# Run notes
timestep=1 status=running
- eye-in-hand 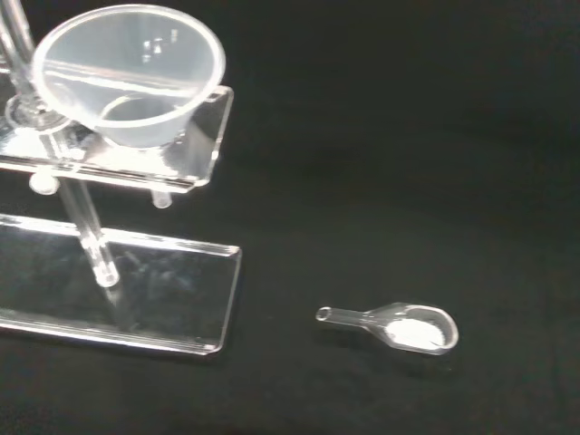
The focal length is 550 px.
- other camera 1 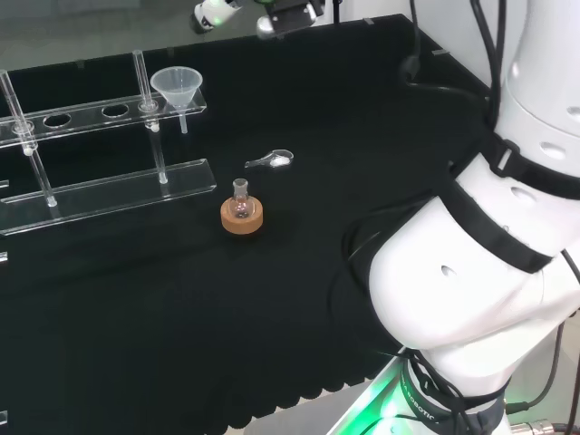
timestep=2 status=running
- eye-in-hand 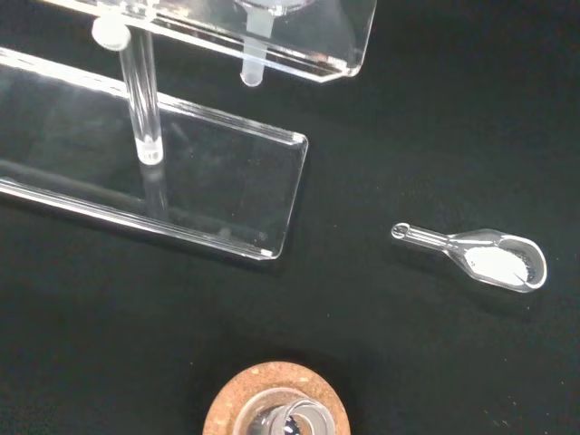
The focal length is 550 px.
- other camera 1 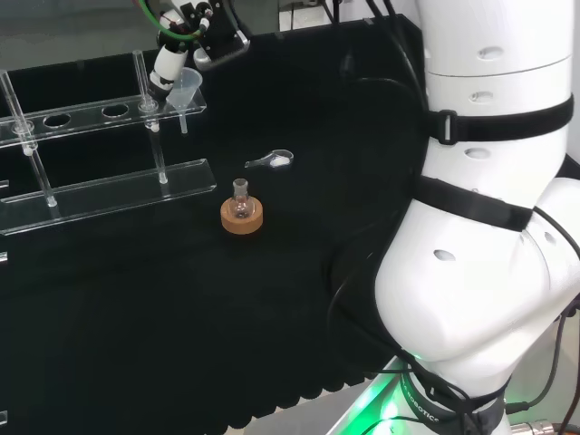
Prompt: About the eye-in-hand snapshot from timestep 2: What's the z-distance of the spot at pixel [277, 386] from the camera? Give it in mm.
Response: 300 mm

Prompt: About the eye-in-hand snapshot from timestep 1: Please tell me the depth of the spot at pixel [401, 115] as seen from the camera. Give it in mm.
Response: 590 mm

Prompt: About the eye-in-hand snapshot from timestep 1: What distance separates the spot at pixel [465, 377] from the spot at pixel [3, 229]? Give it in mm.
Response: 390 mm

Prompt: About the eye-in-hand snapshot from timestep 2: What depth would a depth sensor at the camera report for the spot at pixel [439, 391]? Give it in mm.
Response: 343 mm

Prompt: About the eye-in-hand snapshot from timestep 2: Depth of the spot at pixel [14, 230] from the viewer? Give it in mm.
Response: 334 mm

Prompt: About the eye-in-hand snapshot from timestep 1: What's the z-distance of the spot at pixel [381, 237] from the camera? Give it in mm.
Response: 491 mm

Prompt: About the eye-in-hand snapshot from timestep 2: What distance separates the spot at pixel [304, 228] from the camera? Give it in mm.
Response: 368 mm

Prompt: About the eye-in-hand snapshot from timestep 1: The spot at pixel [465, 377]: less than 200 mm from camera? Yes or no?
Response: no

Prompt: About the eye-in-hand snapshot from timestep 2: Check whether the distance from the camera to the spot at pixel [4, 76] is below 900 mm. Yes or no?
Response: yes

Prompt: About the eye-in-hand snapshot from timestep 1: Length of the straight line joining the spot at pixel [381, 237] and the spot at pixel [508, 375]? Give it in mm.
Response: 149 mm

